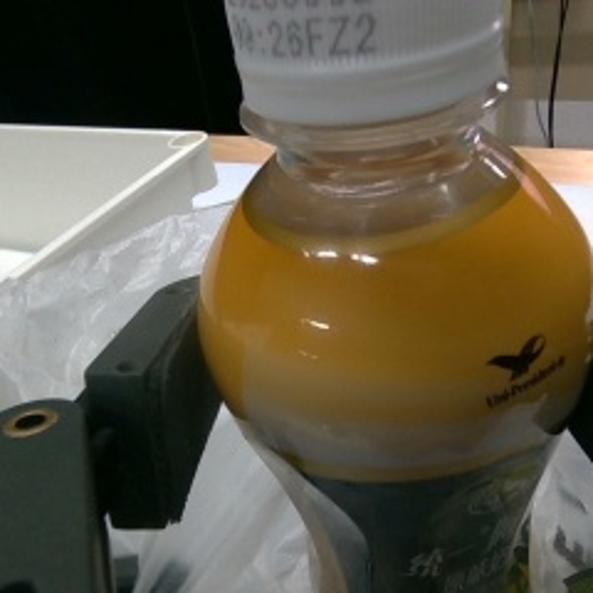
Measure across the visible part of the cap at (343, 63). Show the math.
Physical size: about 3.3 cm
Endpoints: (235, 63), (502, 63)
Size in pixels = 502 - 235 = 267 px
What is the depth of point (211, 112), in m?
1.424
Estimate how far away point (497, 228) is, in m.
0.069
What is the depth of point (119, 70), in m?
1.356
